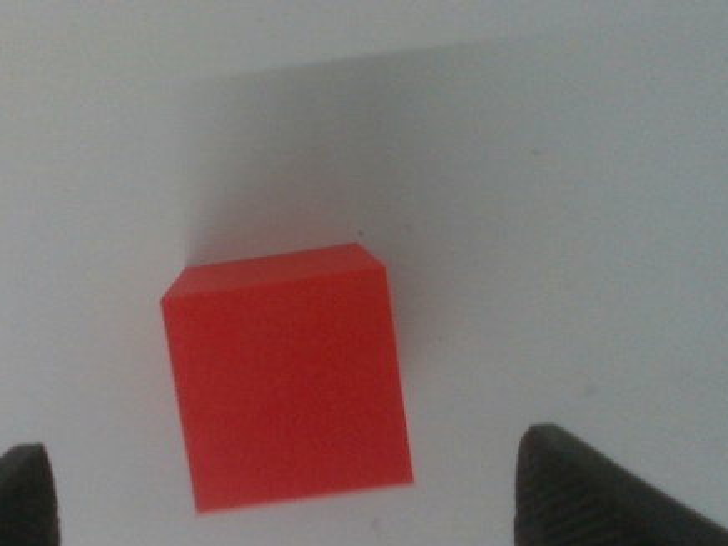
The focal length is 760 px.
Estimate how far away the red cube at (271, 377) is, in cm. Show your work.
Actual size ~ 4.7 cm
Edges: (177, 391), (395, 361)
Size in the image = sqrt((395 - 177)**2 + (391 - 361)**2) = 220 px
Distance = focal length * actual size / size in the image = 760 * 4.7 / 220 = 16.2 cm
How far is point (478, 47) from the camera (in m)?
0.205
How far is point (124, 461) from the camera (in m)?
0.218
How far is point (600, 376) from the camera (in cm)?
21.7
